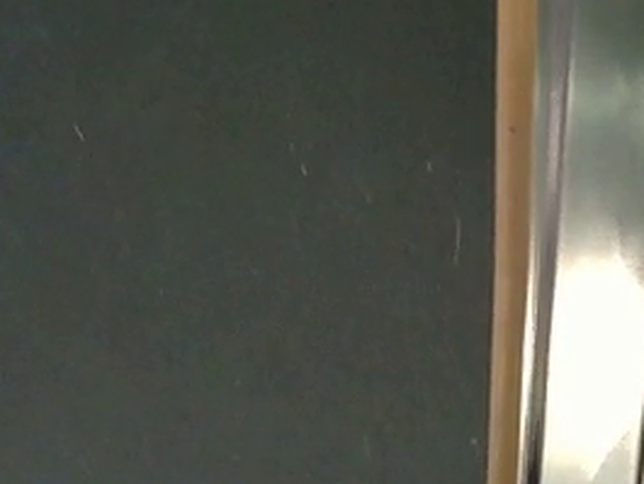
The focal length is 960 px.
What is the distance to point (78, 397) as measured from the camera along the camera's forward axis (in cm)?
20.7

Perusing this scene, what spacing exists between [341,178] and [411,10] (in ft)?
0.095

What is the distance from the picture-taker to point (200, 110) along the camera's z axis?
15.8 centimetres

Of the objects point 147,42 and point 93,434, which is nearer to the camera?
point 147,42

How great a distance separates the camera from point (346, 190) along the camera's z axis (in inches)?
5.77

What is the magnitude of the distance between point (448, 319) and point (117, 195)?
6.6 centimetres

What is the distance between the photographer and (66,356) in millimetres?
204

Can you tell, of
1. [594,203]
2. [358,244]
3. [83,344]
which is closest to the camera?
[594,203]

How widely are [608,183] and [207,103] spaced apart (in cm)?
6.8

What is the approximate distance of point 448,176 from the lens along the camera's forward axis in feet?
0.442

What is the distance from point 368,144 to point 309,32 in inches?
0.71

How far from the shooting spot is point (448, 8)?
12.6 centimetres

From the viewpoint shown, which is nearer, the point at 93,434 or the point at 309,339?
the point at 309,339

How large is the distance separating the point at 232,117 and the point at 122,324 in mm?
55

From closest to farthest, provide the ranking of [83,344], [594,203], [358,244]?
[594,203] → [358,244] → [83,344]

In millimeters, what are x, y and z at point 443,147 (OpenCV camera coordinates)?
(17, -13, 134)

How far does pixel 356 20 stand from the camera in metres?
0.135

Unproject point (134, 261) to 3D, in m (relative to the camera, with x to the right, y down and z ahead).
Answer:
(-0.033, 0.003, 0.180)

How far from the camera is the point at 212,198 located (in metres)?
0.163

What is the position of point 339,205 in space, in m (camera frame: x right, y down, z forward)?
(0.003, -0.006, 0.148)

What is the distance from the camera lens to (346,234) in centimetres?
15.0
